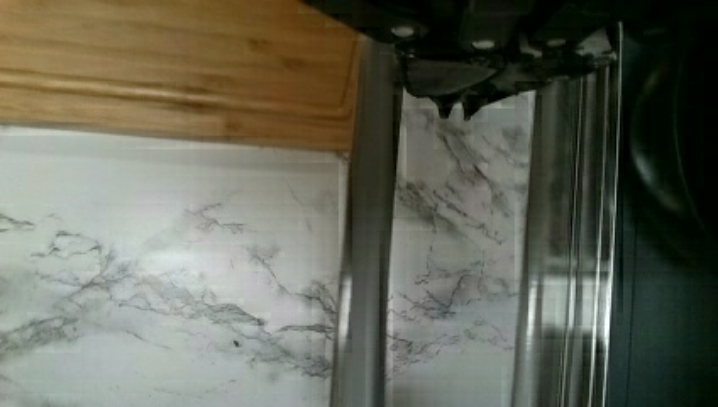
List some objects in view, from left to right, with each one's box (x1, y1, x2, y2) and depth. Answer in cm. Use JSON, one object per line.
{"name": "wooden cutting board", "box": [0, 0, 359, 151], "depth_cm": 28.3}
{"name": "metal strip", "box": [513, 61, 620, 407], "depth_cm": 30.8}
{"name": "black stove", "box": [608, 39, 718, 407], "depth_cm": 31.1}

